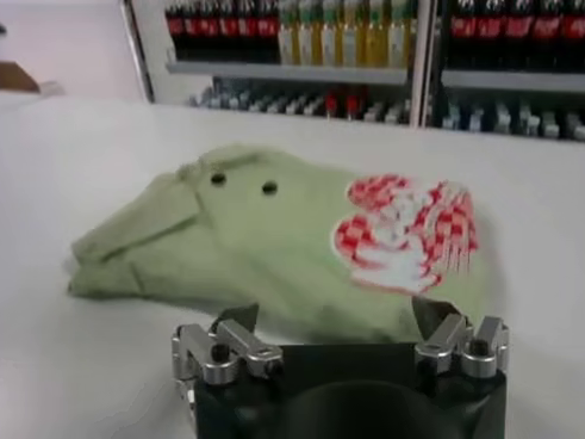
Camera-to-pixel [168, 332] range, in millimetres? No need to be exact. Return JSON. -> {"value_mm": 271}
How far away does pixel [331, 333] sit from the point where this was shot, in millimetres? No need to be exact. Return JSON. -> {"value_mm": 268}
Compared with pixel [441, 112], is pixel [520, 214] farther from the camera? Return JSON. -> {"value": false}
